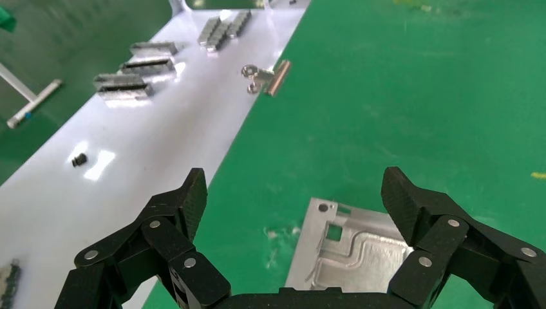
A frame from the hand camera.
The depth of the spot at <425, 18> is 388 millimeters.
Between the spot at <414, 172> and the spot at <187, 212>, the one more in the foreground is the spot at <187, 212>.
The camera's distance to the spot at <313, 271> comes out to 218 millimeters.
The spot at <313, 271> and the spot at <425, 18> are 377 millimeters apart.
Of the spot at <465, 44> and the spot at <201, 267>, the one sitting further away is the spot at <465, 44>.
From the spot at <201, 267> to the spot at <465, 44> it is 405 millimeters.
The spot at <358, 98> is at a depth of 325 millimeters.
